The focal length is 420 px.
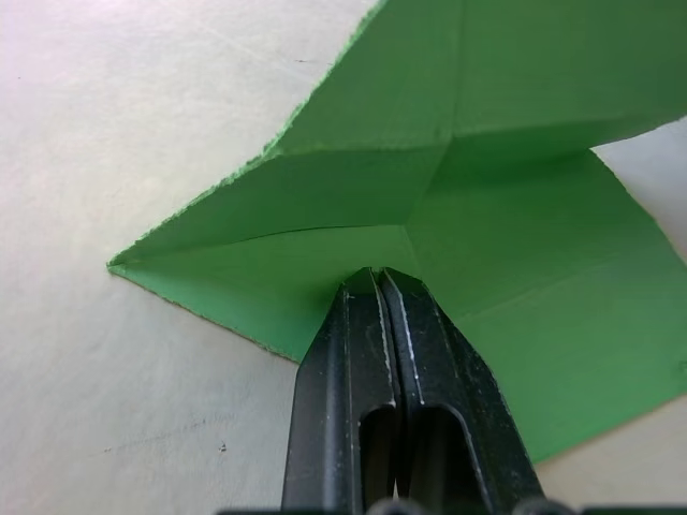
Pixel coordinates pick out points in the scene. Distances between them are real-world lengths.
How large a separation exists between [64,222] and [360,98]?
76 mm

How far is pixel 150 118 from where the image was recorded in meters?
0.116

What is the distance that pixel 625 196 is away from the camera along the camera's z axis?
0.436 ft

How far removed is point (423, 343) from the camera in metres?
0.065

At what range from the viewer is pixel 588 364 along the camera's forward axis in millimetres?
103

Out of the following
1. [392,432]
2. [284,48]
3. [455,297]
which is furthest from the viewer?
[284,48]

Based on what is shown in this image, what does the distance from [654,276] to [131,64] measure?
0.167 metres

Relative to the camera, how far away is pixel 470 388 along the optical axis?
6.2cm

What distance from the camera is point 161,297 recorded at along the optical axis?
0.092 metres

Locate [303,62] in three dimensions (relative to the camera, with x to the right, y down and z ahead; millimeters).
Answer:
(-14, -64, 138)

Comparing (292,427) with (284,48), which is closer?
(292,427)

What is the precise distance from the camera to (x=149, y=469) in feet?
0.255

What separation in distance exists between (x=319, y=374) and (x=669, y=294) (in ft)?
0.365

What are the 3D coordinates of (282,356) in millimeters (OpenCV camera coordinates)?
(-13, 21, 90)

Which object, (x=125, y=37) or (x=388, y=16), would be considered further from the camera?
(x=125, y=37)

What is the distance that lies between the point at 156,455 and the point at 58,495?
0.054 ft

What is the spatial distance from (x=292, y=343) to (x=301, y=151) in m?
0.041

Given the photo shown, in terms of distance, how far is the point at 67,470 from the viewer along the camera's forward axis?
7.5 centimetres

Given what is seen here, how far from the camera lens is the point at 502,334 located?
0.103m

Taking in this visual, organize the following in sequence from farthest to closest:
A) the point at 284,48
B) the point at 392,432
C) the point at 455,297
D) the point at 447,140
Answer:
1. the point at 284,48
2. the point at 455,297
3. the point at 447,140
4. the point at 392,432

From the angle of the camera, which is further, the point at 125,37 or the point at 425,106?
the point at 125,37

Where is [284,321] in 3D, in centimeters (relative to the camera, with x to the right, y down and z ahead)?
(-1.3, 1.4, 9.1)
